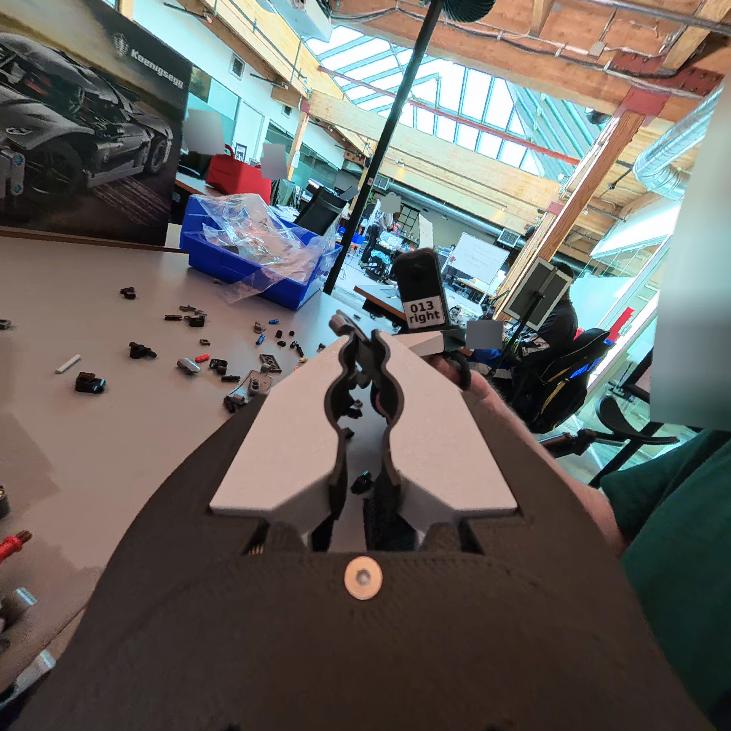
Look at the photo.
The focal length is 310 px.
larger camera distance the surface at (242, 486) or the surface at (689, 107) ... the surface at (689, 107)
camera range to the surface at (437, 462) ... 7.3 centimetres
shallower of the surface at (36, 138) and the surface at (487, 715) ... the surface at (487, 715)
sensor-to-surface at (519, 120) distance ... 494.0 centimetres
depth at the surface at (499, 98) ... 476.4 centimetres
direct distance the surface at (499, 98)–the surface at (36, 138) ... 637.4 centimetres
